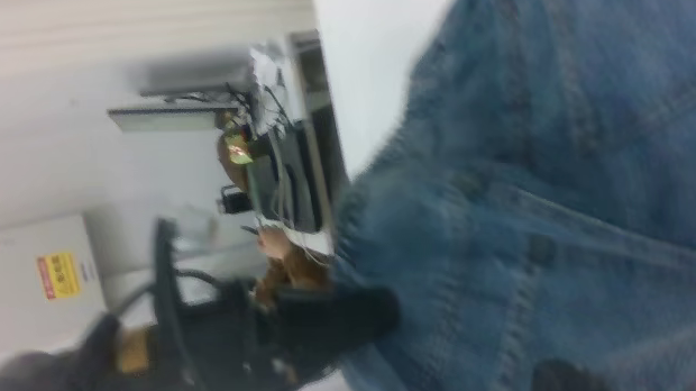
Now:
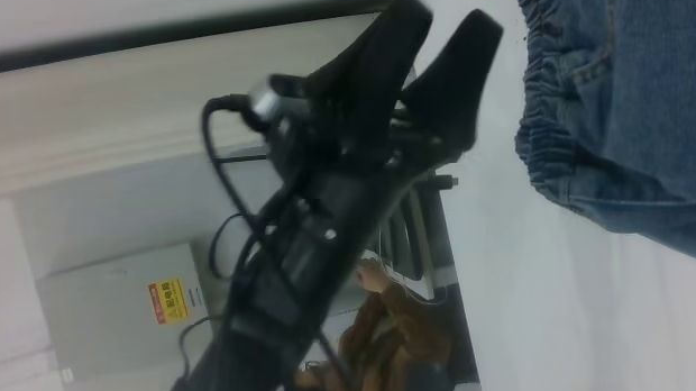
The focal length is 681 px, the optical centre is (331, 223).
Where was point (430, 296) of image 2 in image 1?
[329, 249]
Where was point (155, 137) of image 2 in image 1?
[42, 29]
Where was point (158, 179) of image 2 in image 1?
[51, 146]
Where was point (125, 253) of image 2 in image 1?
[12, 223]
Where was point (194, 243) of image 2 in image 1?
[88, 215]
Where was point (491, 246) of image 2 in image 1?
[380, 139]
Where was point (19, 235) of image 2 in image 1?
out of view
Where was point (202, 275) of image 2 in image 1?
[96, 249]
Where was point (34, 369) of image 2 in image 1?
out of view
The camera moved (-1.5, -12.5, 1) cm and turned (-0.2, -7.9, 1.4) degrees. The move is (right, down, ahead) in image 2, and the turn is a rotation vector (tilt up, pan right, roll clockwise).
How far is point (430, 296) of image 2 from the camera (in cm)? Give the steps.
In image 1: (329, 249)
Lens distortion: small
Corrected for the turn = (329, 249) rotated by (0.2, 7.9, -1.4) degrees = (424, 246)
Disparity in y = 246 - 296 = -50 px
Pixels from centre = 246 - 223 = 23 px
Depth = (focal length * move down - pixels from centre * move ahead) / disparity = (681 * (-12.5) - 23 * 1) / (-50) = (-8512.5 - 23) / (-50) = -8535.5 / (-50) = 170.7 cm
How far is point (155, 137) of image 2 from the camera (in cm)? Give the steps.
In image 1: (42, 29)
Lens distortion: small
Corrected for the turn = (42, 29) rotated by (0.2, 7.9, -1.4) degrees = (143, 41)
Disparity in y = 41 - 137 = -96 px
Pixels from centre = 41 - 223 = -182 px
Depth = (focal length * move down - pixels from centre * move ahead) / disparity = (681 * (-12.5) - (-182) * 1) / (-96) = (-8512.5 - (-182)) / (-96) = -8330.5 / (-96) = 86.8 cm
